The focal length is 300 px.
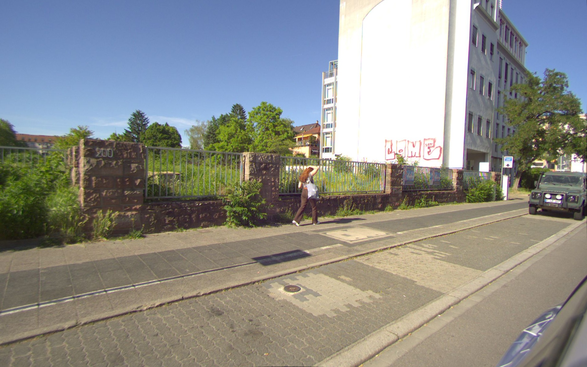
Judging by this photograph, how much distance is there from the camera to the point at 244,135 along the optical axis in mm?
62211

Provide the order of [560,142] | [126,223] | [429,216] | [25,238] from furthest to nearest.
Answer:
[560,142] → [429,216] → [126,223] → [25,238]

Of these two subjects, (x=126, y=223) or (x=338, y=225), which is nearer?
(x=126, y=223)

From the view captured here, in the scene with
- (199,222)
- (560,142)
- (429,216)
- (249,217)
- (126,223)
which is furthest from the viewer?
(560,142)

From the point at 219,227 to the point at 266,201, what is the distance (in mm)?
1307

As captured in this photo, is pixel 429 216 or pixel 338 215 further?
pixel 429 216

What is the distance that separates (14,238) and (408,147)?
91.5 ft

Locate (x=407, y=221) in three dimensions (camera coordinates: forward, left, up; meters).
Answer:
(9.38, -3.65, -1.23)

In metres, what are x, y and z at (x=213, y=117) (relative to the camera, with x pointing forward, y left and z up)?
(72.51, 18.26, 14.40)

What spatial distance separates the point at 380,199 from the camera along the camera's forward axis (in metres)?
11.7

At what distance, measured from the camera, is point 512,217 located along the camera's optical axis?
11.7 meters

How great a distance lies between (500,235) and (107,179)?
31.7 feet

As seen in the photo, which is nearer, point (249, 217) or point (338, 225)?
point (249, 217)

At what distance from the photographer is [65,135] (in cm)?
2342

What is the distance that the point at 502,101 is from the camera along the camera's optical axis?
116 feet

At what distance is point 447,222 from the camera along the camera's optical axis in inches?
373

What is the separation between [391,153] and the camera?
96.4 ft

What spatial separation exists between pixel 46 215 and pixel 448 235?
8.76 metres

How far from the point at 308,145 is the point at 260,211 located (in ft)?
215

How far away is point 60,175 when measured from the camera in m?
7.92

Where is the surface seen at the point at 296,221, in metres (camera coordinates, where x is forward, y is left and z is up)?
(7.90, -0.18, -1.04)

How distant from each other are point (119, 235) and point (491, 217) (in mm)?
12072

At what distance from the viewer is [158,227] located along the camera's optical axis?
6.42 metres
